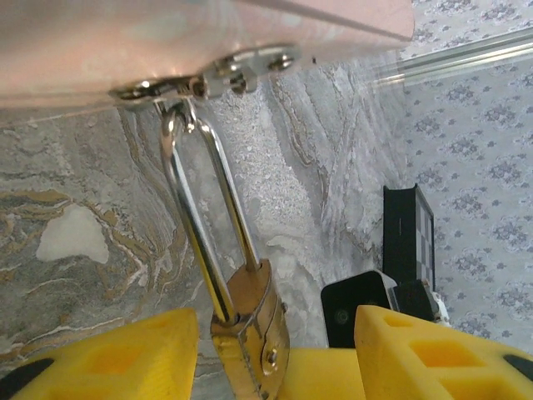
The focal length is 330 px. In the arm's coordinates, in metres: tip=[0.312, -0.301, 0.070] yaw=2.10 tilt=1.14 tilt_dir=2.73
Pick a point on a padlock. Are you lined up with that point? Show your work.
Padlock: at (251, 320)
Where the gripper would land if lowered straight down: (146, 304)
Error right in the picture ≈ -0.017 m (as if seen from straight overhead; perspective puts the point's pixel right of the landing spot)
Error up in the picture ≈ 0.005 m (as if seen from straight overhead; perspective puts the point's pixel below the landing spot)
Picture right, in the arm's axes = (cos(yaw), sin(yaw)) = (cos(2.10), sin(2.10)) = (-0.505, 0.863)
Picture up, in the arm's axes = (-sin(yaw), cos(yaw)) = (-0.863, -0.505)
Move = error right × picture right + error up × picture up = -0.017 × (-0.505, 0.863) + 0.005 × (-0.863, -0.505) = (0.004, -0.017) m
Goal = tip + move = (0.312, -0.301) + (0.004, -0.017) = (0.316, -0.318) m
Distance to move = √(0.004² + (-0.017)²) = 0.017 m
Lined up (within 0.02 m)? 0.017 < 0.02, so yes
